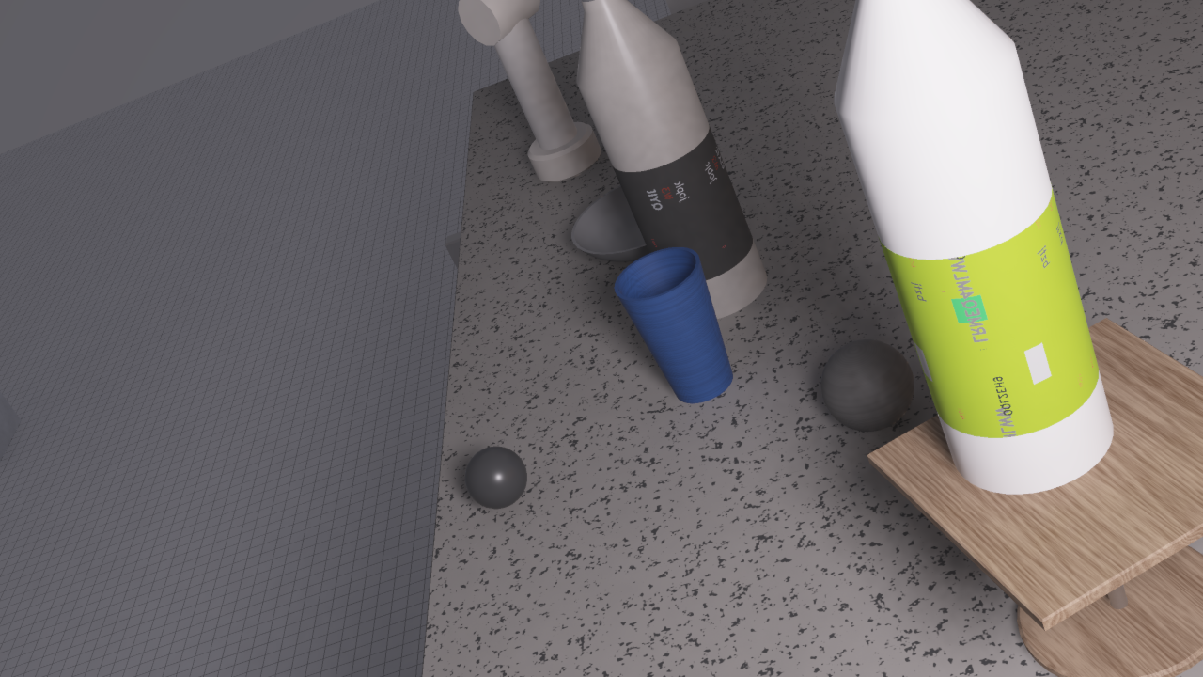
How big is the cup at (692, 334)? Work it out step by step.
Actual span ≈ 12.6 cm
Edge pixels: (645, 254), (725, 390)
Apparent span = √((725 − 645)² + (390 − 254)²) = 158 px
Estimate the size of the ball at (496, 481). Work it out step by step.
Actual span ≈ 4.8 cm
Edge pixels: (496, 446), (496, 508)
Apparent span = 508 − 446 = 62 px
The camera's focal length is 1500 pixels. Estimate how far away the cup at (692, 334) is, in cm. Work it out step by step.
Distance from the camera = focal length × actual span / apparent span = 1500 × 12.6 / 158 = 119.6 cm
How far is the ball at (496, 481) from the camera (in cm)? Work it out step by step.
Distance from the camera = focal length × actual span / apparent span = 1500 × 4.8 / 62 = 116.1 cm
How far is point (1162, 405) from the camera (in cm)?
81.5
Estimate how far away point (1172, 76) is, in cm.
133.9
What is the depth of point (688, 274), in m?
1.196
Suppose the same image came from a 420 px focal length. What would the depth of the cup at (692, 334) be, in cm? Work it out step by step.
Distance from the camera = focal length × actual span / apparent span = 420 × 12.6 / 158 = 33.5 cm
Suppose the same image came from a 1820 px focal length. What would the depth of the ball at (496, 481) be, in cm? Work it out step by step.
Distance from the camera = focal length × actual span / apparent span = 1820 × 4.8 / 62 = 140.9 cm
